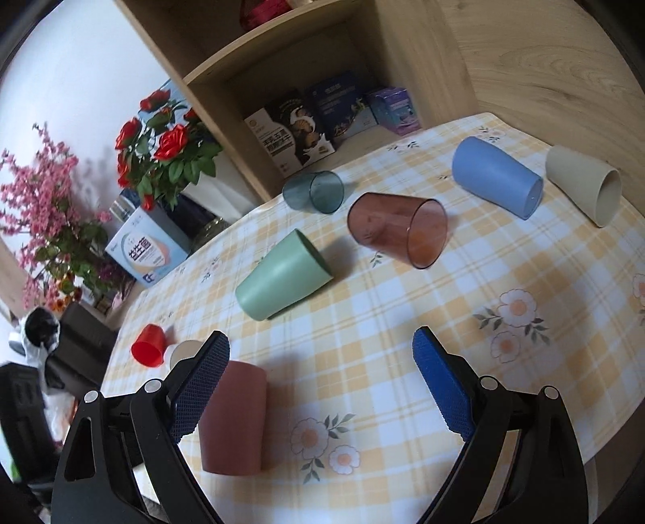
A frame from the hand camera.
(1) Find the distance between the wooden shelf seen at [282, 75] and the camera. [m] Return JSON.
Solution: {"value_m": 0.607}
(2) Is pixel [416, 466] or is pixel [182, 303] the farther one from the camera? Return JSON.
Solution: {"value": "pixel [182, 303]"}
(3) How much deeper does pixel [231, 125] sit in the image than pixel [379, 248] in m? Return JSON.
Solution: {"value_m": 0.216}
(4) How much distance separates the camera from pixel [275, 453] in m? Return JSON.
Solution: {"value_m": 0.182}
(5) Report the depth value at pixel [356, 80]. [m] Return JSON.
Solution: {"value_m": 0.583}
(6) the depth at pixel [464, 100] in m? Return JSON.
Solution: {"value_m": 0.385}
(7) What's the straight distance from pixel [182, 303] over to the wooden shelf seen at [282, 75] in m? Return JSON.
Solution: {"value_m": 0.717}
